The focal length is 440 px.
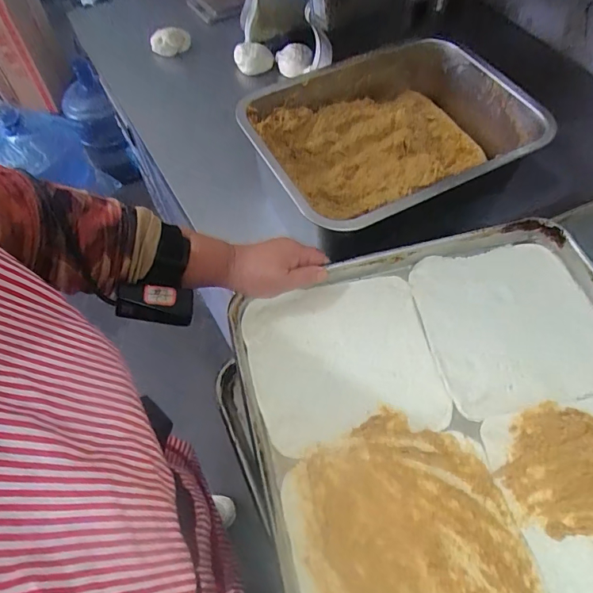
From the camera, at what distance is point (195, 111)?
3.168 feet

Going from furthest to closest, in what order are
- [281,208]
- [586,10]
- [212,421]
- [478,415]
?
[212,421], [586,10], [281,208], [478,415]

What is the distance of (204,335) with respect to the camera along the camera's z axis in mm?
1294

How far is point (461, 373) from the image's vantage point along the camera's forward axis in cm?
45.5

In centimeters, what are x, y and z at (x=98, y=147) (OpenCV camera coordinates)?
(-67.8, -51.0, 151.7)

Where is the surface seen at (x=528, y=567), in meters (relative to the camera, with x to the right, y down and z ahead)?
(0.192, 0.224, 0.366)

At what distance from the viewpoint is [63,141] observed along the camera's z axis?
1.386m

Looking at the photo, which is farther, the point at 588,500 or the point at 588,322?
the point at 588,322

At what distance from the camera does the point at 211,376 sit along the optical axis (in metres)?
1.261

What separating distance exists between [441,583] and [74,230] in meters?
0.429

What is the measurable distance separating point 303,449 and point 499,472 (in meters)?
0.179

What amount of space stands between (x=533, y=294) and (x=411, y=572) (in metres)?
0.314

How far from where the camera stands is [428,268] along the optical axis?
52.3cm

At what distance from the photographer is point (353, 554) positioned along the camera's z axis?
1.245ft

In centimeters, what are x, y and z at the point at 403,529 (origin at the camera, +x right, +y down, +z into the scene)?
(9.4, 20.3, 38.5)

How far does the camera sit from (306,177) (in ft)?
2.016

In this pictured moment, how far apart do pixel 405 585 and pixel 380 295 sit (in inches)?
10.88

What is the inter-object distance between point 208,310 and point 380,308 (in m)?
0.901

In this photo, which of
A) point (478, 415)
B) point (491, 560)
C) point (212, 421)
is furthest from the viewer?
point (212, 421)

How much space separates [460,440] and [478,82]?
49.8cm

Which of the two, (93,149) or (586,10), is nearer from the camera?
(586,10)

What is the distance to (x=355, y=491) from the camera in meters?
0.404
